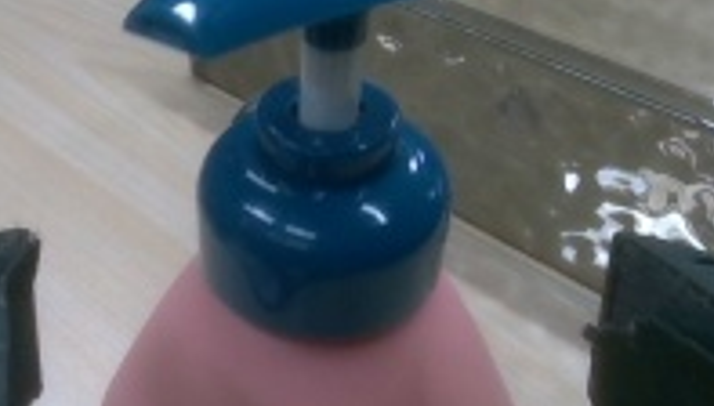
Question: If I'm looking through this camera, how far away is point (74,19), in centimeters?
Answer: 40 centimeters

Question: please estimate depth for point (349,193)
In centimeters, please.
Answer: 11 centimeters

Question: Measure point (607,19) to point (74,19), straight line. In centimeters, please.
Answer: 26 centimeters

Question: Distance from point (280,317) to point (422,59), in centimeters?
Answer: 18 centimeters

